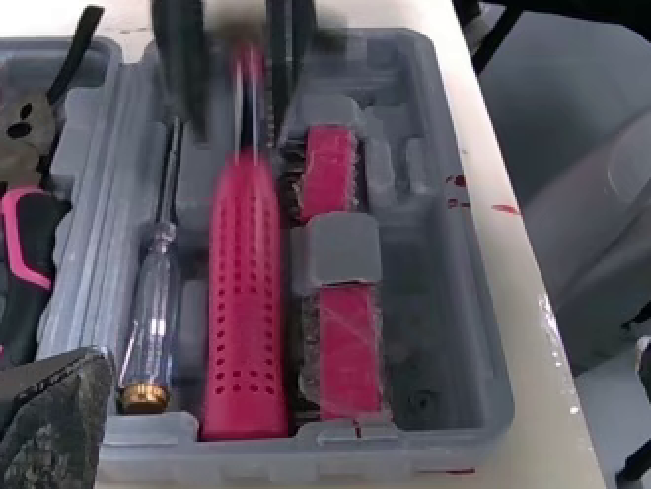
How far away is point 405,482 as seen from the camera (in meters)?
0.203

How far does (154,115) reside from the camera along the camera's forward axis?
0.288 metres

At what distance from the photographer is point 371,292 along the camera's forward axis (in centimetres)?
23.0

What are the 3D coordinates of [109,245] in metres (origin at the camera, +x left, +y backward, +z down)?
(0.067, -0.241, 0.001)

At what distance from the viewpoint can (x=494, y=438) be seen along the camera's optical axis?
193 mm

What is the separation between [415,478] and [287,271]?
0.246 feet

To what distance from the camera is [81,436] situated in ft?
0.289

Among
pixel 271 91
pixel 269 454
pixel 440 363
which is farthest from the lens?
pixel 271 91

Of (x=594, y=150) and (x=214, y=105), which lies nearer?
(x=214, y=105)

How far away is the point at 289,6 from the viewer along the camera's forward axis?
0.819 feet

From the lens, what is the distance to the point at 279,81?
25.9 cm

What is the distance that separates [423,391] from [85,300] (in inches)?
4.00

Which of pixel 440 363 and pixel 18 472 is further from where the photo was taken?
pixel 440 363

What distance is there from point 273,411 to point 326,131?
0.117 metres

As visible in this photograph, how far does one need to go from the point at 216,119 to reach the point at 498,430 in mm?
154

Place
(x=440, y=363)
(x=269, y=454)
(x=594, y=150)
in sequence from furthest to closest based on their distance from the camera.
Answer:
(x=594, y=150), (x=440, y=363), (x=269, y=454)

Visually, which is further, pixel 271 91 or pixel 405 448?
pixel 271 91

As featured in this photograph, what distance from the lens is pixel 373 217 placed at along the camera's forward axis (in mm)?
260

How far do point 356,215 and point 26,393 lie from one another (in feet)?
0.599

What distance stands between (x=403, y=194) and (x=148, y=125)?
0.095m

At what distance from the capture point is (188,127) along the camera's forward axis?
0.278 m

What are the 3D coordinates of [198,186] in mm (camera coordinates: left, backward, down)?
(43, -265, -19)

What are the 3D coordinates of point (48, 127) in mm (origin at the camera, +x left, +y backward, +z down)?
(101, -283, -42)
